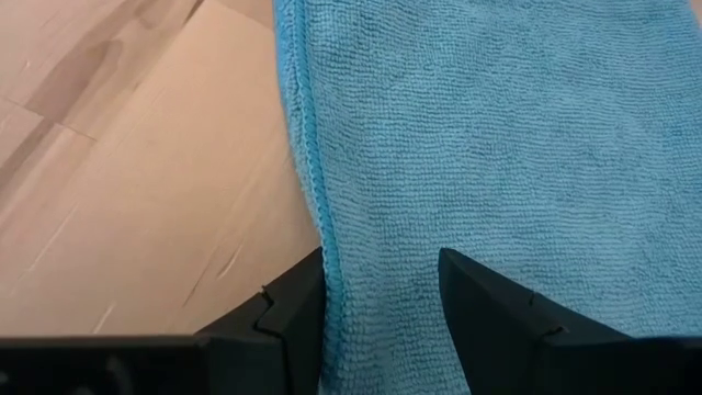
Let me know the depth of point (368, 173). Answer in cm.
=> About 11.6 cm.
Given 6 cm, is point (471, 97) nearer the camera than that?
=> No.
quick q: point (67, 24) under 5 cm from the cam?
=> No.
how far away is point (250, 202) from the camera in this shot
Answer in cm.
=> About 10.8 cm.
